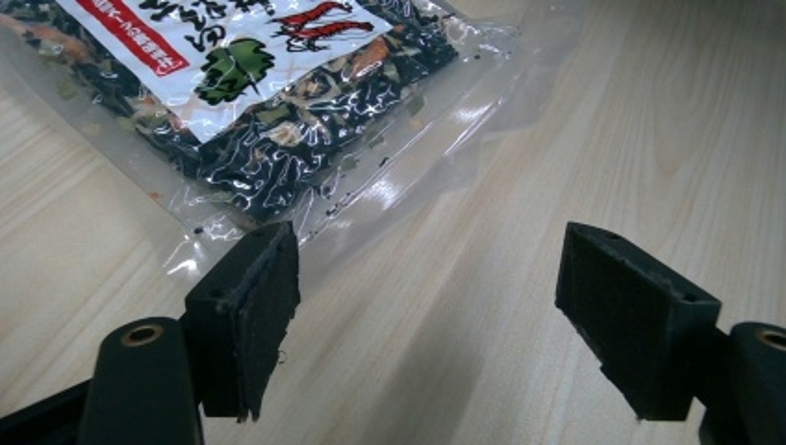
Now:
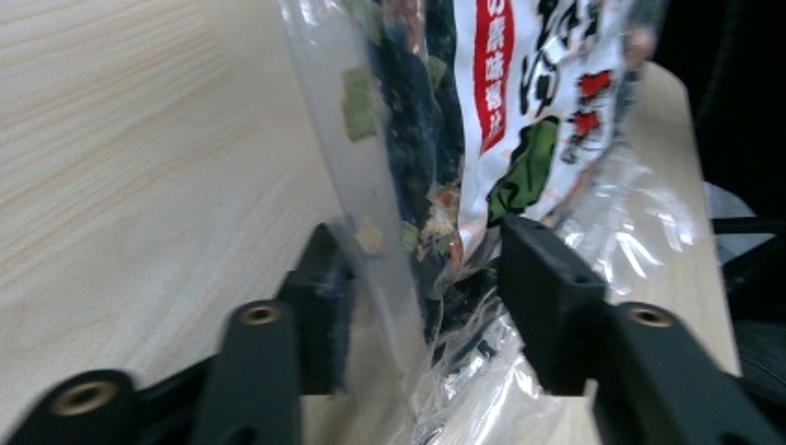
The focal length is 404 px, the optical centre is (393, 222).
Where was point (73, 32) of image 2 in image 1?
out of view
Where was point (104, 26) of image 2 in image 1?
out of view
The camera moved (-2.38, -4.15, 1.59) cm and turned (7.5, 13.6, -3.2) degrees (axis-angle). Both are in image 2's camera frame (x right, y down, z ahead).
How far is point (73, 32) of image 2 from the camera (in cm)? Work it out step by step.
Same point in image 1: out of view, so can't triangulate
Depth by eye ≈ 18.1 cm
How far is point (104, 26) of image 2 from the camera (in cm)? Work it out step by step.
Same point in image 1: out of view, so can't triangulate
Depth by eye ≈ 18.9 cm
